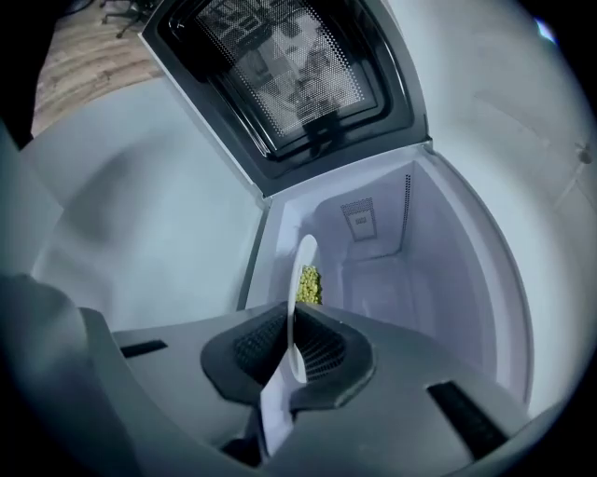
**Question:** Work out how far the surface at (x=257, y=279) is from the camera's viewpoint. (Unit: mm)
**Answer:** 153 millimeters

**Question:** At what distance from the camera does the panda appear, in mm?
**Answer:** No panda in view, so I can't say.

**Question:** Quick one: depth of the food, in mm?
**Answer:** 149 millimeters

**Question:** Let me know the depth of the surface at (x=378, y=119). (Unit: mm)
**Answer:** 118 millimeters

